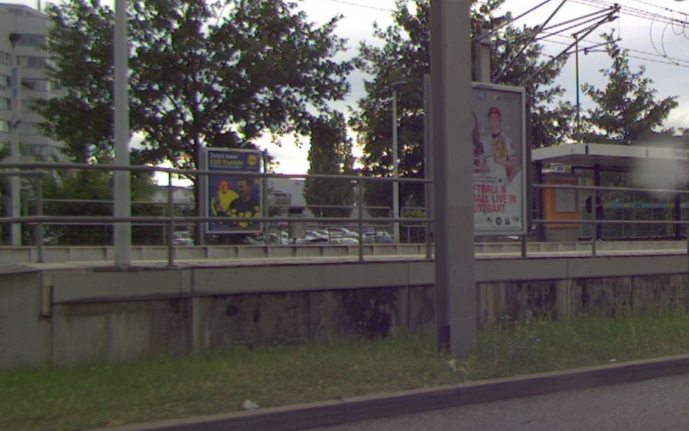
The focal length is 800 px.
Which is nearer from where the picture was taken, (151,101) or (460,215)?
(460,215)

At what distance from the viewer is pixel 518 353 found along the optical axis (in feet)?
24.7

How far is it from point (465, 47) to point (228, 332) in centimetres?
361

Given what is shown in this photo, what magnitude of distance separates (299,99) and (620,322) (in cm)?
2618

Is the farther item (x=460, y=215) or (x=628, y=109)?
(x=628, y=109)

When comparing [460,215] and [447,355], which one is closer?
[447,355]

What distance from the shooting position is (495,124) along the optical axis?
32.8 ft

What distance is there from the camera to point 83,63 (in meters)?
30.5

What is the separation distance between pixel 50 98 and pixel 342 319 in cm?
2308

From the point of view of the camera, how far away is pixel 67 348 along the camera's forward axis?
762 cm

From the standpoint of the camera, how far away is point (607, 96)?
4233 cm

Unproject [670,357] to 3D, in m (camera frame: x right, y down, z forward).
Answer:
(3.22, 1.37, 7.55)

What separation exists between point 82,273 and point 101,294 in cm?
26

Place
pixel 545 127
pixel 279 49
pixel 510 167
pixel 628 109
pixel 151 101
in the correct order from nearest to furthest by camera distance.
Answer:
pixel 510 167
pixel 151 101
pixel 279 49
pixel 545 127
pixel 628 109

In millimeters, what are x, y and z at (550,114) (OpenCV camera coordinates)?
(9319, -4455, 35621)

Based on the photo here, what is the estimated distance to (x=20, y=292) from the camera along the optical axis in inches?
296

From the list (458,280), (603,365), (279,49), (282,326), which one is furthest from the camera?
(279,49)

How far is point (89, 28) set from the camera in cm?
2777

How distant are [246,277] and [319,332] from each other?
0.93 m

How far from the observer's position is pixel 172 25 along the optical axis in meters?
34.6

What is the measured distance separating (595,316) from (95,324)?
212 inches

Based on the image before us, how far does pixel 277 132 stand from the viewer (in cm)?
3464

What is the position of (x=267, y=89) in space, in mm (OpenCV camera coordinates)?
(-2981, -4964, 34259)
